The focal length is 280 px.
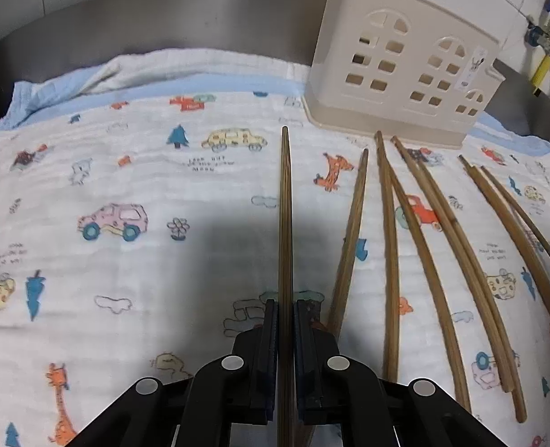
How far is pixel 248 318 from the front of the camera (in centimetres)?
13.4

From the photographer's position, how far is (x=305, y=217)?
0.18m

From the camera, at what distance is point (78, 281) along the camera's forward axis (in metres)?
0.13

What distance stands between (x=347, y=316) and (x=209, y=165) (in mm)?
135

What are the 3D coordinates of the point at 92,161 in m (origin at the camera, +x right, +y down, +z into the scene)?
(-0.146, -0.051, 0.184)

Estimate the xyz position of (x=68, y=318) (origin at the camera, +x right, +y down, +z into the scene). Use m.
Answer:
(-0.116, 0.050, 0.116)

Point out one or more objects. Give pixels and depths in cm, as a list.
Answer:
- wooden chopstick (285,235): 16.3 cm

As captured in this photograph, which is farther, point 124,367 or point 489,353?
point 489,353

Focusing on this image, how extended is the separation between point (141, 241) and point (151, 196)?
3.5 centimetres

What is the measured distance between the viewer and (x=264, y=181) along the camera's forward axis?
0.19m

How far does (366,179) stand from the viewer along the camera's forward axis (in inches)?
8.10

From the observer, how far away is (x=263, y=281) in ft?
0.48

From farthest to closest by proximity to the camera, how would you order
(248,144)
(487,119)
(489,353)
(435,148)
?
(487,119)
(435,148)
(248,144)
(489,353)

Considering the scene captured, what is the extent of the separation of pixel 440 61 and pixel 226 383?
25.9cm

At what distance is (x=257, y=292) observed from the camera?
14.3 cm

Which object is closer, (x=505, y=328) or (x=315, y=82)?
(x=505, y=328)

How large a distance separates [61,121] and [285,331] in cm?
29.4

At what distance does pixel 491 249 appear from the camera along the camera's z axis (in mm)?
182
